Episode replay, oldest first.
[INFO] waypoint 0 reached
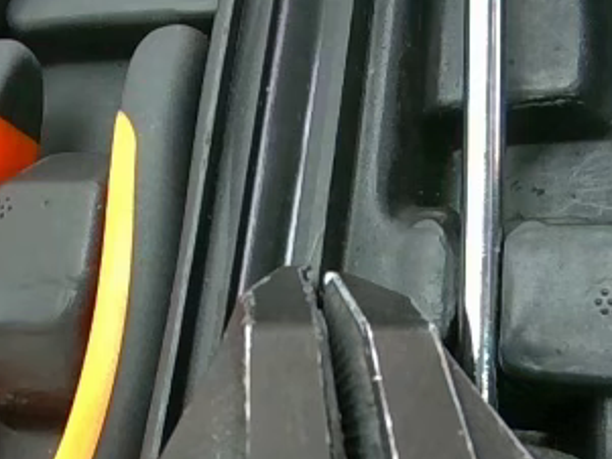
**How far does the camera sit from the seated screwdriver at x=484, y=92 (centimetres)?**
11.1 cm.

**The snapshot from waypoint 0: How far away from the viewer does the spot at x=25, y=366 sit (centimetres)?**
11.6 cm.

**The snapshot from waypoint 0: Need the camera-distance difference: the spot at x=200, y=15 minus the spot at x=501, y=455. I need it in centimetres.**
6.2 cm.

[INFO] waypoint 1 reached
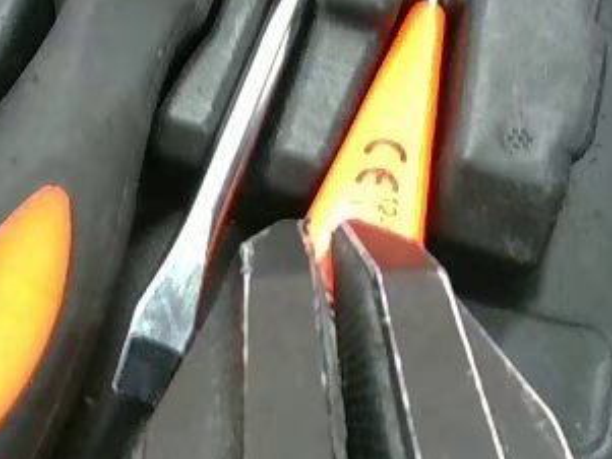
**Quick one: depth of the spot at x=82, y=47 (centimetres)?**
10.7 cm.

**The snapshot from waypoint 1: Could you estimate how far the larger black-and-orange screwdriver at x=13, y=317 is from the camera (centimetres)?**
8.6 cm.

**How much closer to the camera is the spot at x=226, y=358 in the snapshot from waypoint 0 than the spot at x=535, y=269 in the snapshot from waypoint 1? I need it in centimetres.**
4.3 cm.

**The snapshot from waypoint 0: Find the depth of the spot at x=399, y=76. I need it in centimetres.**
11.0 cm.

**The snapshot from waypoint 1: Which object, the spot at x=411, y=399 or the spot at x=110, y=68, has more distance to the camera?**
The spot at x=110, y=68.

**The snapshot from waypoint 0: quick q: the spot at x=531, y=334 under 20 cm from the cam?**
Yes.

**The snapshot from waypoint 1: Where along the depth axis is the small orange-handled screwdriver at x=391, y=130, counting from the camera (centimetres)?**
11.0 cm.

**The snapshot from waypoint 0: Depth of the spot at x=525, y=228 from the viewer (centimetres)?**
9.9 cm.

